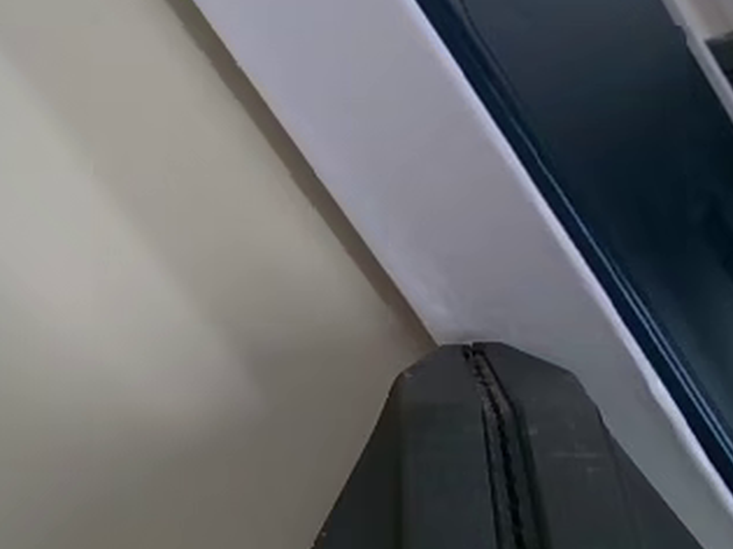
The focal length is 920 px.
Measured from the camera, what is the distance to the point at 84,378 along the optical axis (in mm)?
80

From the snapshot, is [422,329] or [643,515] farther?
[422,329]

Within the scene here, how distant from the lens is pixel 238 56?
9.8cm

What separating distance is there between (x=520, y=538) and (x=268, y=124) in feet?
0.189

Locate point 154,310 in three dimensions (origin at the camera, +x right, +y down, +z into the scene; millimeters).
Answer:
(-20, 3, 87)

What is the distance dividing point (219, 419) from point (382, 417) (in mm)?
17

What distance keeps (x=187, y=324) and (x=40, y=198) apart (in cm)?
1.8

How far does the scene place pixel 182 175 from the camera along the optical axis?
0.092 meters

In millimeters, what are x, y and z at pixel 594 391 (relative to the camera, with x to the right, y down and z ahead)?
(24, 12, 95)

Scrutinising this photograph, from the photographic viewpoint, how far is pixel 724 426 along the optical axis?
10.0cm

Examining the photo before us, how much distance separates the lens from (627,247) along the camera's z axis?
99 millimetres

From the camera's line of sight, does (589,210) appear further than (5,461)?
Yes

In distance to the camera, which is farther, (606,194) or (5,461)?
(606,194)

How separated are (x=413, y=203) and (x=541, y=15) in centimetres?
3.1

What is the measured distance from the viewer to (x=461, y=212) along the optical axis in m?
0.094

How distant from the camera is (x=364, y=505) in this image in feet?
0.228

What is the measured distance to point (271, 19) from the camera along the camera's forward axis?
0.095m
